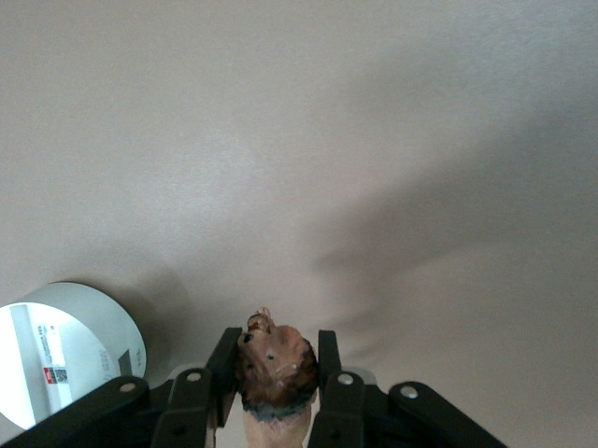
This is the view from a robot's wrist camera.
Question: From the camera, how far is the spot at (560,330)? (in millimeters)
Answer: Roughly 247 millimeters.

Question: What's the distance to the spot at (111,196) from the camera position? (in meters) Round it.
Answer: Depth: 0.26 meters.

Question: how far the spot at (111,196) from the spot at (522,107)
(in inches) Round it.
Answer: ~11 inches

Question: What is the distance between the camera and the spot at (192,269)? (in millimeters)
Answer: Approximately 270 millimeters.

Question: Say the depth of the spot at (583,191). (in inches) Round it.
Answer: Its depth is about 9 inches.

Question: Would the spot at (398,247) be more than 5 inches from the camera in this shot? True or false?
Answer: true

